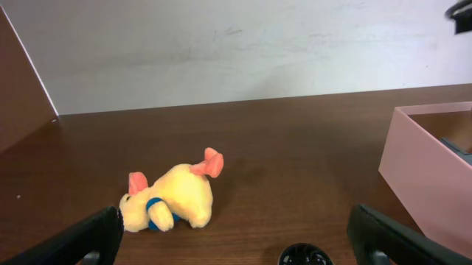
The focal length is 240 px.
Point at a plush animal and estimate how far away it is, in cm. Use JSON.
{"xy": [178, 199], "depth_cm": 28.8}
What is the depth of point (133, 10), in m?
0.531
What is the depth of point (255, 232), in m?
0.283
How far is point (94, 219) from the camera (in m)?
0.080
